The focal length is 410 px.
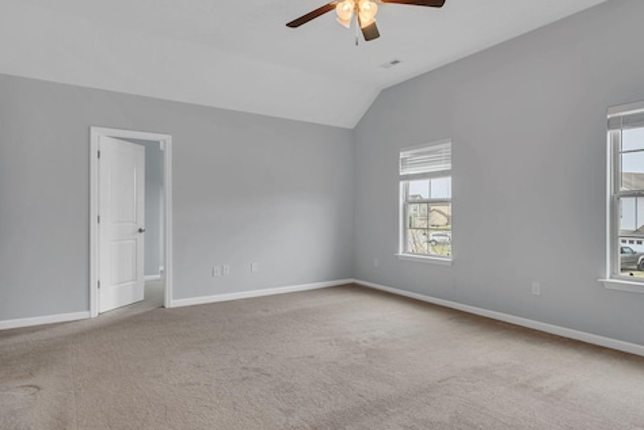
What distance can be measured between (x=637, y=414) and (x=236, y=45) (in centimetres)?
466

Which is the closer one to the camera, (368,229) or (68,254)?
(68,254)

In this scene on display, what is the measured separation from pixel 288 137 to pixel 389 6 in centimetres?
278

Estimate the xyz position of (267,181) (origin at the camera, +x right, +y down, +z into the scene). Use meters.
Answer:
(-0.76, -0.49, 5.82)

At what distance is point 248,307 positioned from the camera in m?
5.10

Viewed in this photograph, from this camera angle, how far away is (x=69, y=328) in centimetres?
422

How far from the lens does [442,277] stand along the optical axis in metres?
5.05

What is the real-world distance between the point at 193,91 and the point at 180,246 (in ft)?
6.30

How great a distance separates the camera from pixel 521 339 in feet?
12.1

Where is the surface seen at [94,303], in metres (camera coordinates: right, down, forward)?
(-2.51, 0.97, 4.65)

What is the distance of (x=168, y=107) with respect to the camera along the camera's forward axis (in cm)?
510

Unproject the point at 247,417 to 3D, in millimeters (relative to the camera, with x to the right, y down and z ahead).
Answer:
(-429, 1174, 2418)

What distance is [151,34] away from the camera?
14.0 ft

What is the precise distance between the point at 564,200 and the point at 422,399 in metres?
2.43

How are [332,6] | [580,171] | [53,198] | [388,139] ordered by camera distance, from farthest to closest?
[388,139], [53,198], [580,171], [332,6]

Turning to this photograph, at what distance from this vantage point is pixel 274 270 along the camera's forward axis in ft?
19.3

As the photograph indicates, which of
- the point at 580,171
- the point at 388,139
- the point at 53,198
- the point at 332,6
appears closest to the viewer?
the point at 332,6

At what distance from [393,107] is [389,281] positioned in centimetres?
250

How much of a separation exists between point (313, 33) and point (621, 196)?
3.26 m

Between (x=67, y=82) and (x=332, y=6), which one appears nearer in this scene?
(x=332, y=6)

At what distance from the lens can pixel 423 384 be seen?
2.81 metres

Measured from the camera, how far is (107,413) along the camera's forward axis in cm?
250

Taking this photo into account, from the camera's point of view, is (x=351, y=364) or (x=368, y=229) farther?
(x=368, y=229)
